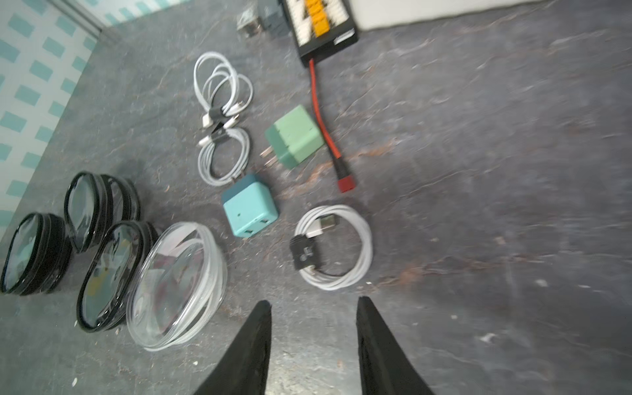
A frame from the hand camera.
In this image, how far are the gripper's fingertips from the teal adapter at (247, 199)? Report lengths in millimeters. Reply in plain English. Something like 133 mm.
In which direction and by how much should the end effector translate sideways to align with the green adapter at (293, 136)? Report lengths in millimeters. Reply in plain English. Maybe 18 mm left.
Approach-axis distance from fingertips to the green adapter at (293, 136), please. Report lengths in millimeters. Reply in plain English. 144 mm ahead.
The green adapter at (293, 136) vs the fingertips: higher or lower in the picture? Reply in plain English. The green adapter at (293, 136) is higher in the picture.
